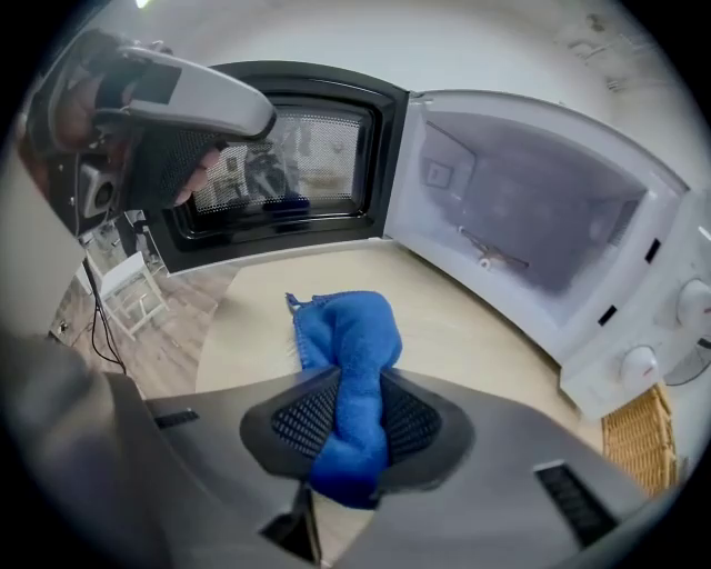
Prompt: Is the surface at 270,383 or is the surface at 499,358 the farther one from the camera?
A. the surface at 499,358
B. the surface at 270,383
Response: A

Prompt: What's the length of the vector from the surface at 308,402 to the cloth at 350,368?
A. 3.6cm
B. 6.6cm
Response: A

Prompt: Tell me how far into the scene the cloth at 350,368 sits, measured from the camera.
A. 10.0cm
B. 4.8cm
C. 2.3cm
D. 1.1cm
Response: A

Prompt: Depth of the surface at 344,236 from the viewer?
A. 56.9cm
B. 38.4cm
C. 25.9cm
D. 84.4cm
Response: C

